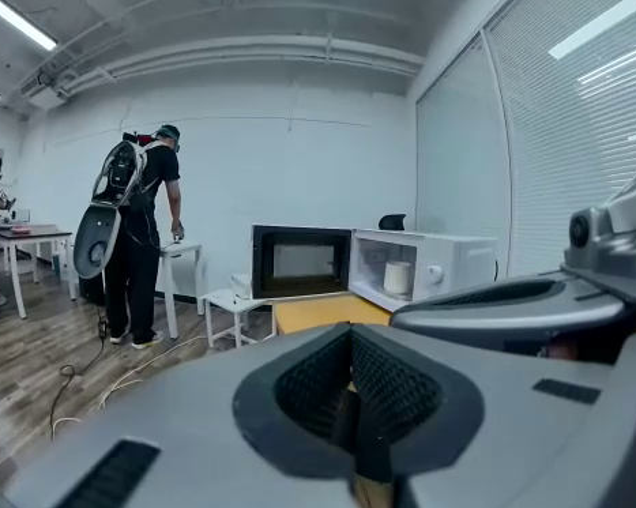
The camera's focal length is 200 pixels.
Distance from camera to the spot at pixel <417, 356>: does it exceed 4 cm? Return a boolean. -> true
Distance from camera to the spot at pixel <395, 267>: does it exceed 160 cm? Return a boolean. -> false
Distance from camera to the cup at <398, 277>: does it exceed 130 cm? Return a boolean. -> false
